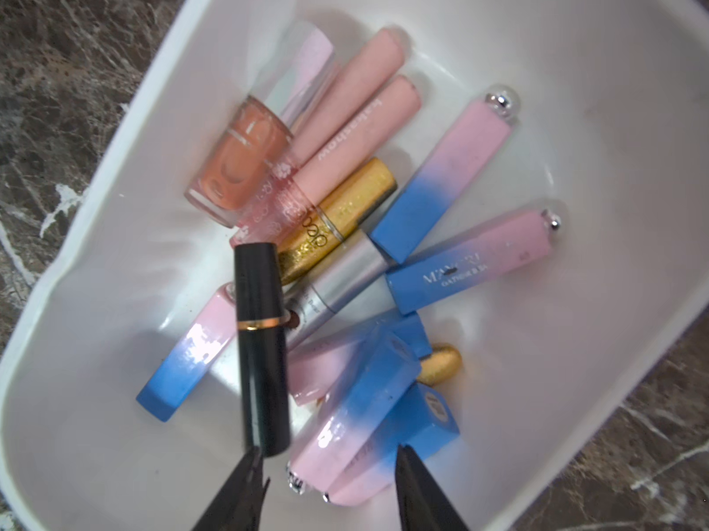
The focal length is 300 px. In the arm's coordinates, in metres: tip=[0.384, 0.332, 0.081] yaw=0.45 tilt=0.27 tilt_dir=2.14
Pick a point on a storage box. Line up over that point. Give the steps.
Storage box: pixel (596, 138)
Spot straight below the gripper: (332, 362)
Error right in the picture ≈ 0.101 m
Error up in the picture ≈ 0.092 m
Picture right, in the arm's axes = (cos(yaw), sin(yaw)) = (cos(0.45), sin(0.45)) = (0.900, 0.435)
Picture up, in the arm's axes = (-sin(yaw), cos(yaw)) = (-0.435, 0.900)
Move = error right · picture right + error up · picture up = 0.101 · (0.900, 0.435) + 0.092 · (-0.435, 0.900) = (0.051, 0.127) m
New position = tip + move = (0.384, 0.332) + (0.051, 0.127) = (0.435, 0.459) m
Length of the move = √(0.051² + 0.127²) = 0.137 m
Lined up before the move (within 0.02 m)? 0.137 ≥ 0.02, so no
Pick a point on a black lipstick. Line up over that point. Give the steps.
Black lipstick: pixel (263, 359)
Spot straight below the gripper: (332, 362)
Error right in the picture ≈ -0.027 m
Error up in the picture ≈ 0.011 m
Picture right, in the arm's axes = (cos(yaw), sin(yaw)) = (cos(0.45), sin(0.45)) = (0.900, 0.435)
Picture up, in the arm's axes = (-sin(yaw), cos(yaw)) = (-0.435, 0.900)
Move = error right · picture right + error up · picture up = -0.027 · (0.900, 0.435) + 0.011 · (-0.435, 0.900) = (-0.029, -0.002) m
New position = tip + move = (0.384, 0.332) + (-0.029, -0.002) = (0.355, 0.330) m
Length of the move = √((-0.029)² + (-0.002)²) = 0.029 m
Lined up before the move (within 0.02 m)? 0.029 ≥ 0.02, so no
